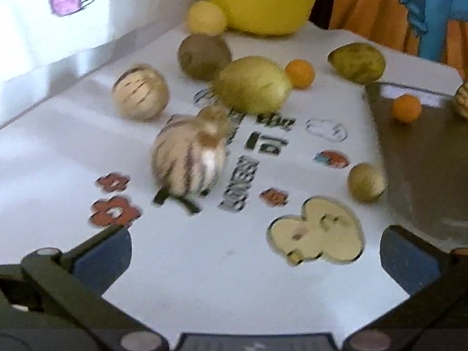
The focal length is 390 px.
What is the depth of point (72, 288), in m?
0.079
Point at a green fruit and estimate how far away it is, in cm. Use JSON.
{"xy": [358, 64], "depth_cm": 47.7}
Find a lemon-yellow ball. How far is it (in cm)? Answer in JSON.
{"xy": [206, 17], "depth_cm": 54.6}
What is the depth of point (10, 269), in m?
0.084
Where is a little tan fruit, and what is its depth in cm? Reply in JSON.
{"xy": [367, 183], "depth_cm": 26.3}
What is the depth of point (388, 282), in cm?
20.5
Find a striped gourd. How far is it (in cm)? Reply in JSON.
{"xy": [189, 161], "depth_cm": 23.0}
